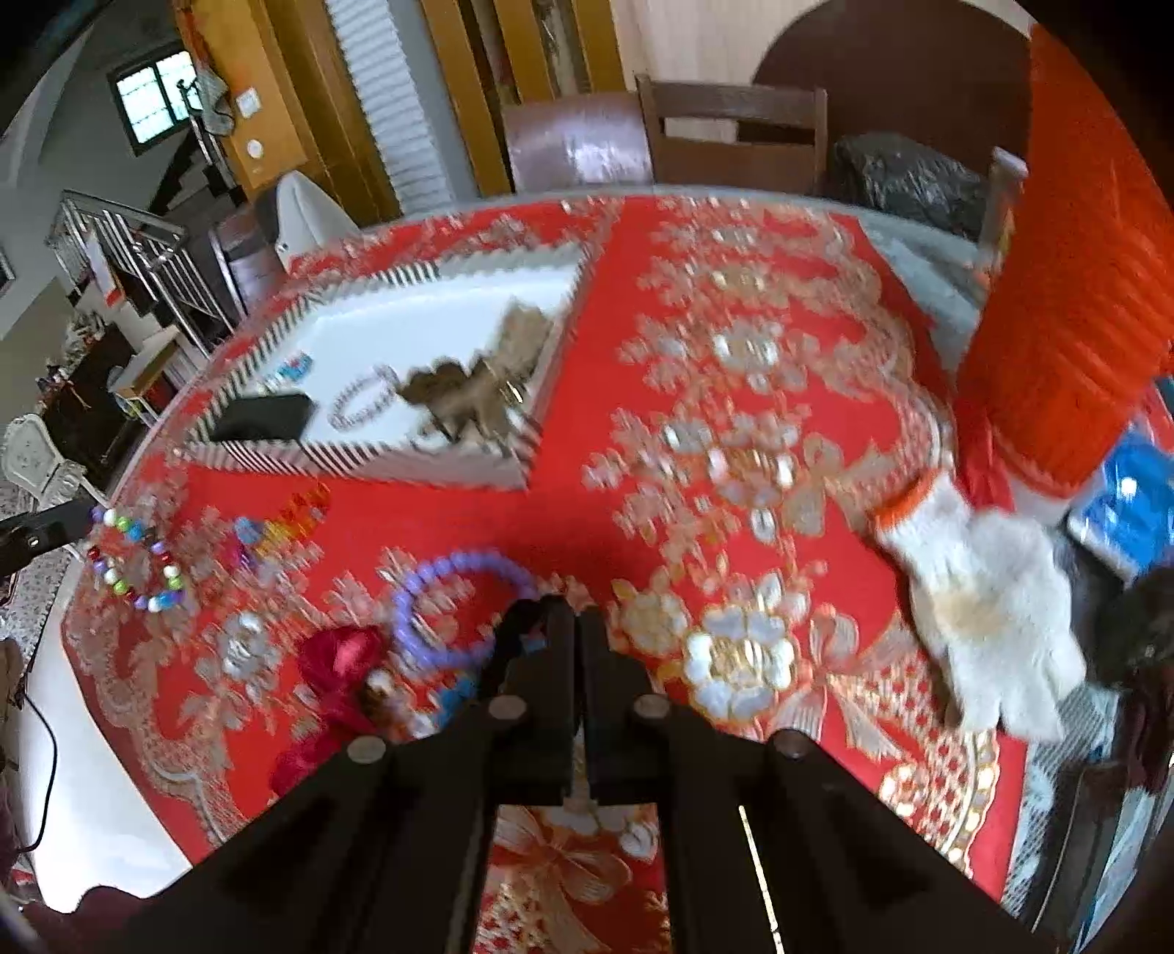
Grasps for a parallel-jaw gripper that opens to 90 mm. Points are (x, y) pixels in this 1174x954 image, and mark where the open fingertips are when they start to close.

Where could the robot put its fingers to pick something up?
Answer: [[257, 516], [257, 561]]

